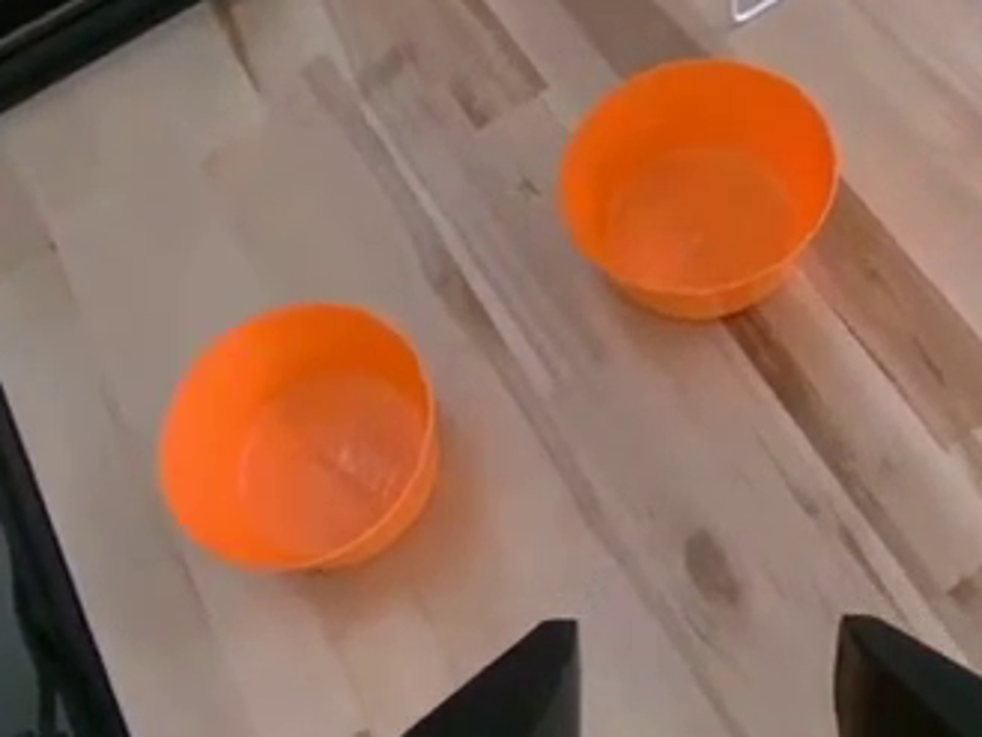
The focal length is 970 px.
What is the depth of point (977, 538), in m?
0.395
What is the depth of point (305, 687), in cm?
41.6
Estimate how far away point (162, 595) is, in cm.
44.0
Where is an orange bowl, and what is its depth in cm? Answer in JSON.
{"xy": [299, 425], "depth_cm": 45.5}
